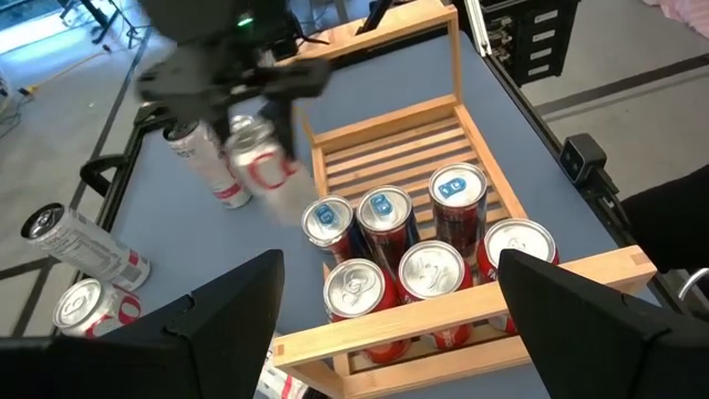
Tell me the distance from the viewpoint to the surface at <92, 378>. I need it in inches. 1.6 inches.
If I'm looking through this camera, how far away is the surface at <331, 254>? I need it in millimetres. 346 millimetres.
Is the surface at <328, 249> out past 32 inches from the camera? No.
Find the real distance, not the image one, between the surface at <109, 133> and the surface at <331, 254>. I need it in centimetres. 304.0 centimetres.
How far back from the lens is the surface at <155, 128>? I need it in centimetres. 82.7 centimetres.
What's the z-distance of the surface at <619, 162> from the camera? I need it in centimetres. 152.7 centimetres.
